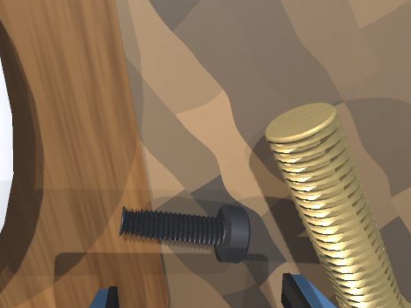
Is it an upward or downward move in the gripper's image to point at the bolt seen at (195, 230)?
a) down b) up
b) up
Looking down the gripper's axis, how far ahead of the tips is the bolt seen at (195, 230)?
0.6 inches
